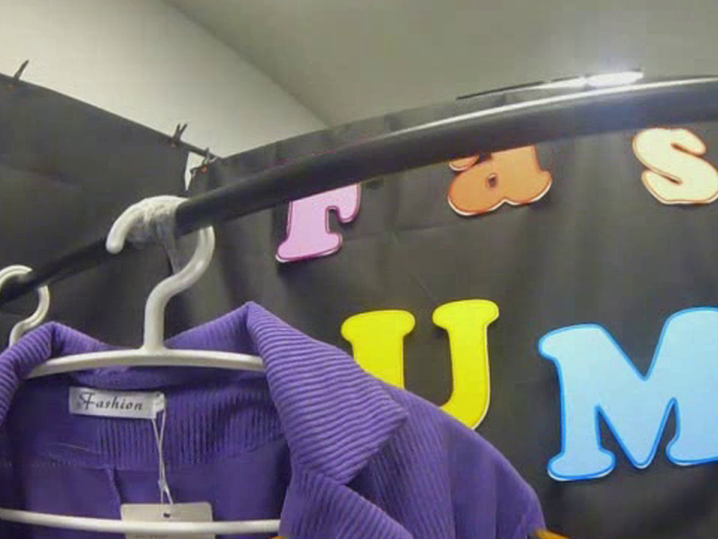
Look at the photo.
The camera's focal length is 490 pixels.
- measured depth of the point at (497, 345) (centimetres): 83
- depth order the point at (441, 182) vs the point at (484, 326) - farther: point at (441, 182)
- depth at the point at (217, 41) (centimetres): 226
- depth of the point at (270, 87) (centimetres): 270
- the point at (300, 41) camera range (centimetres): 238
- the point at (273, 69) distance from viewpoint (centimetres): 262
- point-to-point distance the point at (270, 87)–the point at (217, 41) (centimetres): 53
